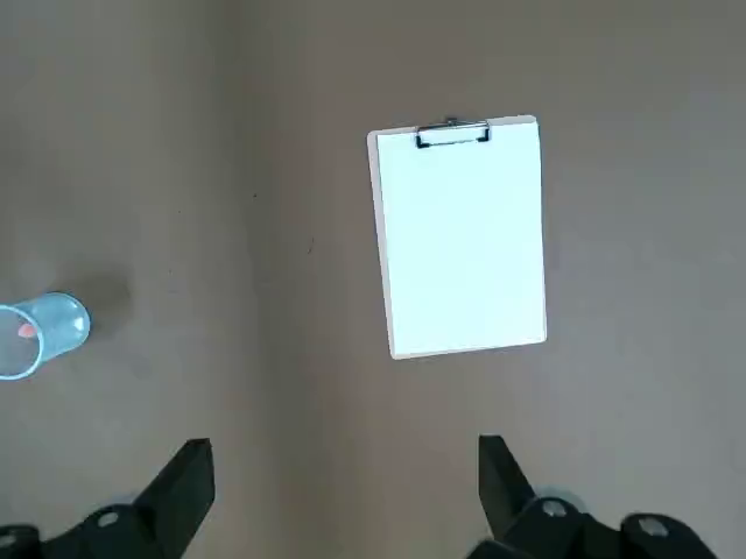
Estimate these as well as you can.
(1) I'm about to grab the clipboard at x=458, y=235. How wide is it? Use centimetres.
Solution: 22.3 centimetres
(2) Quick one: depth of the clipboard at x=458, y=235? Use centimetres.
Solution: 60.6 centimetres
